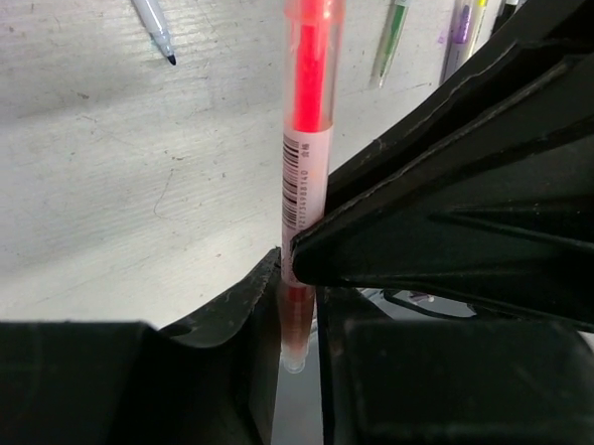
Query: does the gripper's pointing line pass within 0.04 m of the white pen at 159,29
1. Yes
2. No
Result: 2
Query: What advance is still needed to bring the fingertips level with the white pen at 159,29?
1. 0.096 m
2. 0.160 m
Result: 1
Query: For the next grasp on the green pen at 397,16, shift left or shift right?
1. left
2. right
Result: 2
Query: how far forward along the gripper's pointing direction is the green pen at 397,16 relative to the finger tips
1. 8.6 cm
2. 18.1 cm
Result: 2
